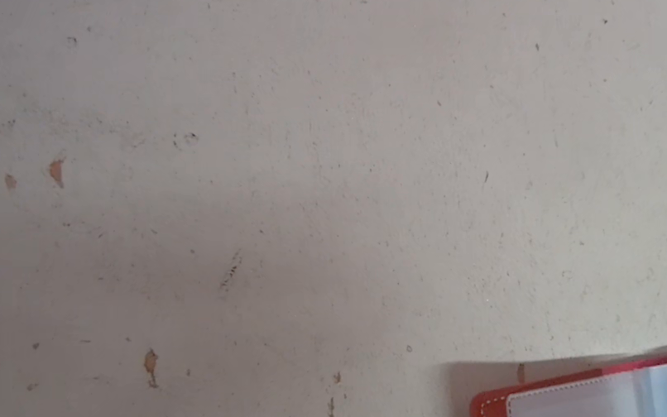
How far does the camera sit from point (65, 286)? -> 19.2 cm
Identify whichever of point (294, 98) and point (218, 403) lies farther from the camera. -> Point (294, 98)
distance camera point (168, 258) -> 19.5 cm
